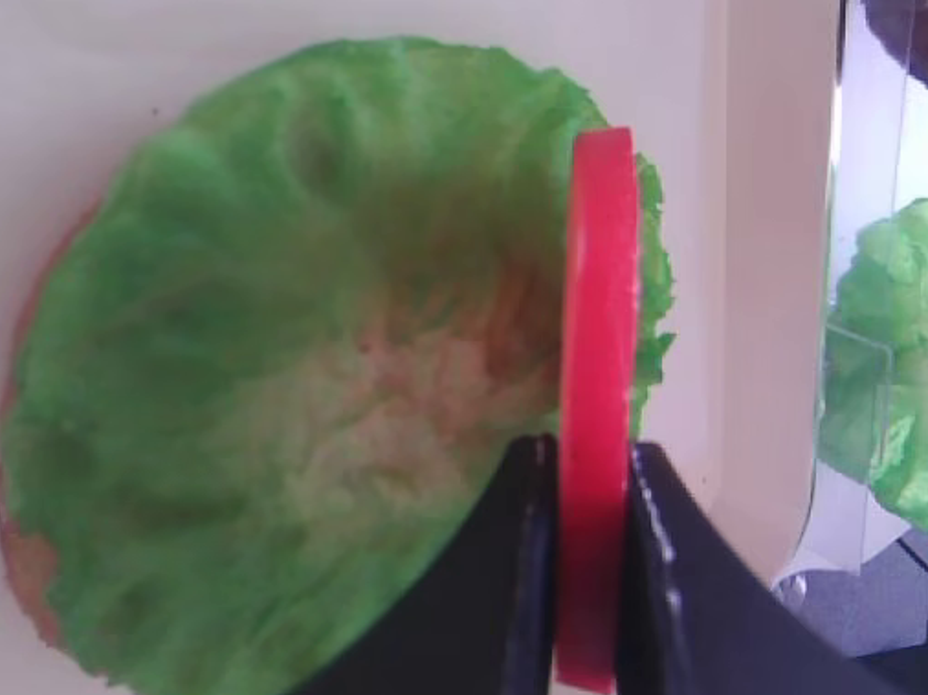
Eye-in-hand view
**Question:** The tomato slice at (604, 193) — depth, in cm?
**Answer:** ~10.2 cm

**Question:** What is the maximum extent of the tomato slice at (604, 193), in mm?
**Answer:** ~66 mm

